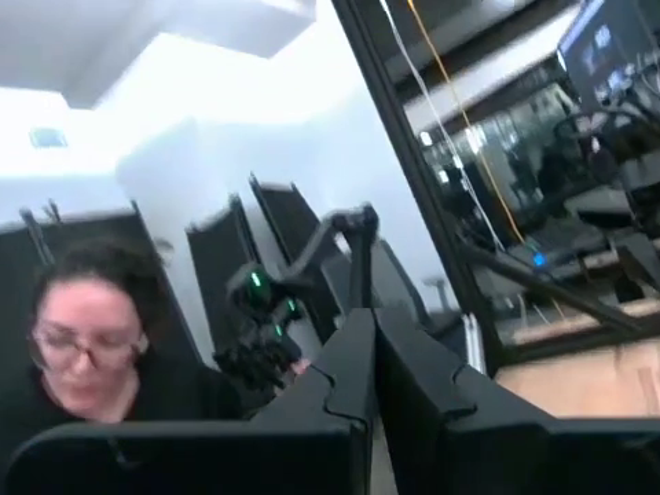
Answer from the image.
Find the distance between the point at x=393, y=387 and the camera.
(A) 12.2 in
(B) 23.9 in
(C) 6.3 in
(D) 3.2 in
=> D
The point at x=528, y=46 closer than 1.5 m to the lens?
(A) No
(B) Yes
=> A
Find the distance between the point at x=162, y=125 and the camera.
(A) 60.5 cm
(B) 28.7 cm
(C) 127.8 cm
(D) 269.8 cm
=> D
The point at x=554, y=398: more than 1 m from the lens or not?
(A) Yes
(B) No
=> B
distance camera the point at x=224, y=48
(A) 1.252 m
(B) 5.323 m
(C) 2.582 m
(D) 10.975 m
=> C
